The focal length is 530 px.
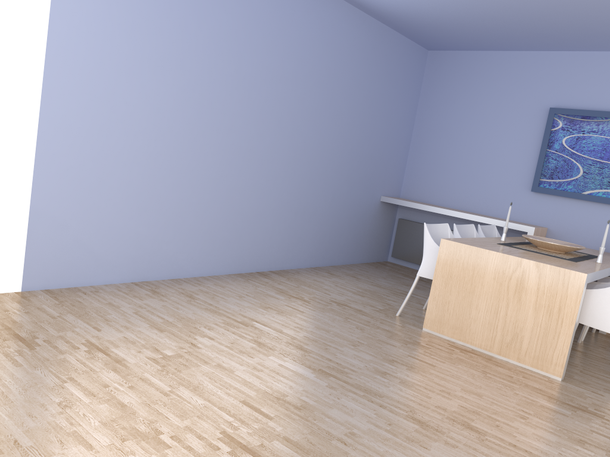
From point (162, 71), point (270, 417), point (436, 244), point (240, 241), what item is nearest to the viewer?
point (270, 417)

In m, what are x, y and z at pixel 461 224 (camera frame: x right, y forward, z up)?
(1.86, 6.27, 0.05)

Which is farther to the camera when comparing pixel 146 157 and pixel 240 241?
pixel 240 241

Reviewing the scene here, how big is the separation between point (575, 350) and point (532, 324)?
99 cm

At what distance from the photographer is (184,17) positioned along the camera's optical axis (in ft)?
12.6

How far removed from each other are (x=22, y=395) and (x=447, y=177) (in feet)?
17.3

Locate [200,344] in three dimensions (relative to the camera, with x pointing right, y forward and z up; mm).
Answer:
(-593, 2997, -657)

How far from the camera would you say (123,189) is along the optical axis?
3751 millimetres

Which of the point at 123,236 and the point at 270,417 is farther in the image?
the point at 123,236

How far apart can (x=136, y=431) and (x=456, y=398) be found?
1.68m

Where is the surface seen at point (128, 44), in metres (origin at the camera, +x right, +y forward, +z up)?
(-1.18, 3.55, 1.24)

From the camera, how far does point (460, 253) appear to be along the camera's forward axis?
3.84 metres

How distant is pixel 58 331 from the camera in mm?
2832

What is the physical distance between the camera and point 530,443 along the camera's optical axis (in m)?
2.48

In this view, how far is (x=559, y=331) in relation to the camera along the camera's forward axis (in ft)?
11.2

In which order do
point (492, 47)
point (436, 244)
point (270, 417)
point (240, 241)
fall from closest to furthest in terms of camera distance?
point (270, 417) → point (436, 244) → point (240, 241) → point (492, 47)

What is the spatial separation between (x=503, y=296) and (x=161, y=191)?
2588mm

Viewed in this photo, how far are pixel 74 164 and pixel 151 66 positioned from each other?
88cm

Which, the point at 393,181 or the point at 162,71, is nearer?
the point at 162,71

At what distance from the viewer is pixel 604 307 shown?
340 centimetres

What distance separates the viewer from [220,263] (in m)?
4.62

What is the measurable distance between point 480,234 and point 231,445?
3.72 meters

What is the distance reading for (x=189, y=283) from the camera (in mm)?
4214
